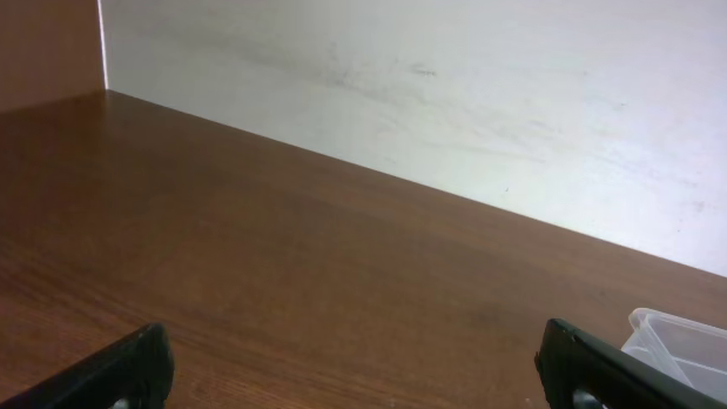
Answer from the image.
What is the depth value of the container at pixel x=688, y=341? -> 284 mm.
Depth estimate for the pale wall at pixel x=451, y=88, please. -> 560 mm.
Guess how far the surface at x=688, y=69 is from the lens. -> 497 mm.
